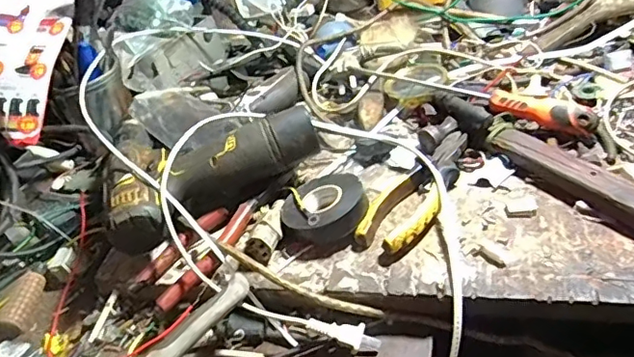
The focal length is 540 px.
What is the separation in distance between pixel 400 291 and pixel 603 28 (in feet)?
1.45

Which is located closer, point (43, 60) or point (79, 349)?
point (79, 349)

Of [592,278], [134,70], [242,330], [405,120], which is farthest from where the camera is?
[134,70]

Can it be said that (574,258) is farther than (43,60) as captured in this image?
No

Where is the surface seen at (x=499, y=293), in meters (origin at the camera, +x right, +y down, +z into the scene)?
(0.130, 0.082, 0.384)

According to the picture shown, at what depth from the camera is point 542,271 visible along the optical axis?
39.1 cm

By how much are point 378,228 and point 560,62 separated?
32.9cm

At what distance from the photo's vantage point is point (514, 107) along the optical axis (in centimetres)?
51.4

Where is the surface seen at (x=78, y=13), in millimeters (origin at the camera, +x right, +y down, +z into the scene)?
(-261, -180, 590)

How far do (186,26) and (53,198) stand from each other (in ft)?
0.88

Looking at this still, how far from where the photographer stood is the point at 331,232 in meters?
0.44

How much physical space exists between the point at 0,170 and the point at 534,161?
52.2cm

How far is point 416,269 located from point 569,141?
0.679ft

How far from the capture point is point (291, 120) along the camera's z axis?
0.47 meters

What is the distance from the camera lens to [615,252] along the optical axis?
1.292 feet

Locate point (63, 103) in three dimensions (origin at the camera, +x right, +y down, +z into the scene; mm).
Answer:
(-294, -86, 623)

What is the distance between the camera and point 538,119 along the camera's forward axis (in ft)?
1.65

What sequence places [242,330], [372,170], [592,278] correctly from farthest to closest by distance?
[372,170]
[242,330]
[592,278]

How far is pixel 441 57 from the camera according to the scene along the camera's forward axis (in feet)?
2.12

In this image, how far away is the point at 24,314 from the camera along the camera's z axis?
461 mm

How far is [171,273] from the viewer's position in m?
0.45

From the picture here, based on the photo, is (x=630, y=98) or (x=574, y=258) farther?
(x=630, y=98)

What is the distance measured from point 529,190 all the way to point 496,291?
0.12m
